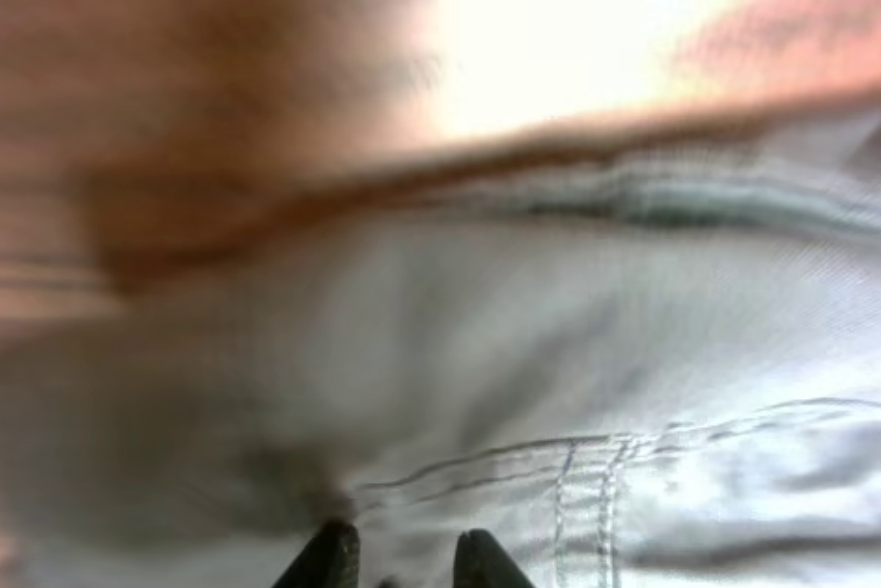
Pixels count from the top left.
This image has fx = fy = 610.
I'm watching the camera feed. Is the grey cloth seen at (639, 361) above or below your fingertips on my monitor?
In the camera image, the grey cloth seen at (639, 361) is above the fingertips.
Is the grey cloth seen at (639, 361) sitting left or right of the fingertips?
Right.
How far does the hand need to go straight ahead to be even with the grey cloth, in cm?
Roughly 3.0 cm ahead of the tips.
